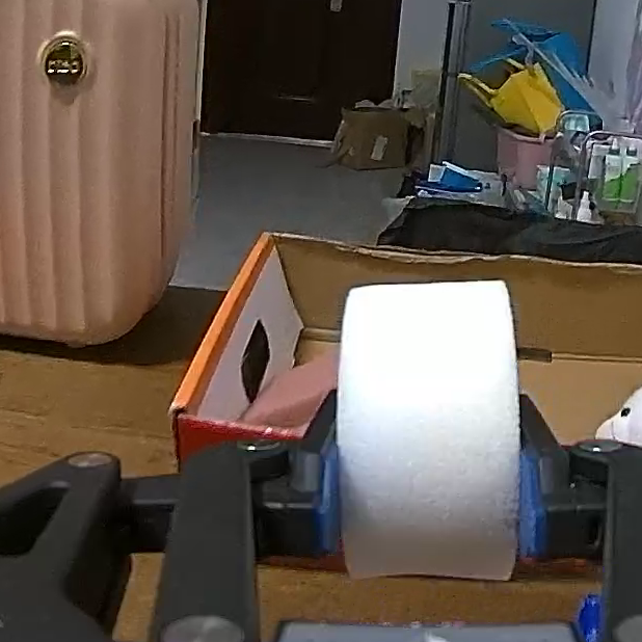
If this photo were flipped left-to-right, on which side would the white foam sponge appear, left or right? left
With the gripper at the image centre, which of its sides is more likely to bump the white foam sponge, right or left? right
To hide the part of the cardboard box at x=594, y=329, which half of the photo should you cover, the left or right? right
